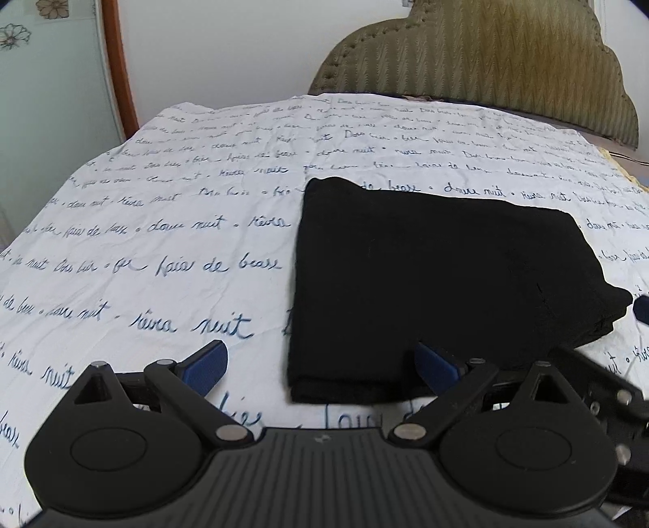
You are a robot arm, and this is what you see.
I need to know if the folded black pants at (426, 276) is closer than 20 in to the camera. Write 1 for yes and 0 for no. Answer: 1
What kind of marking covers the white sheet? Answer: Blue cursive handwriting
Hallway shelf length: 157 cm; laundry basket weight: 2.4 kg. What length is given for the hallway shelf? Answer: 157 cm
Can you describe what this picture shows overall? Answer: A folded piece of black fabric lies on a bed covered with a white sheet printed with blue cursive words. A padded headboard with a curved top stands at the far end against a pale wall. The dark jaws of a gripper with blue pads reach in from the bottom of the view.
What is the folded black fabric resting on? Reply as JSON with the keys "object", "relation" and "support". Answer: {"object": "folded black fabric", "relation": "on", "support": "white sheet with blue writing"}
